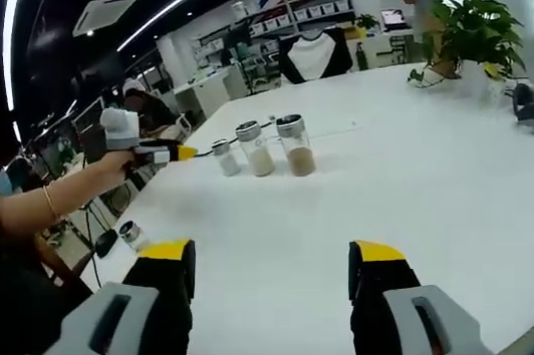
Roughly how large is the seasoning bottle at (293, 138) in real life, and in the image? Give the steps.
Physical size ≈ 12.9 cm
Edge pixels: (287, 115), (304, 174)
Size in pixels = √((304 − 287)² + (174 − 115)²) = 61 px
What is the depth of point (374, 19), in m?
2.437
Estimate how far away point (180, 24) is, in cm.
480.6
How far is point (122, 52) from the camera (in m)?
4.325
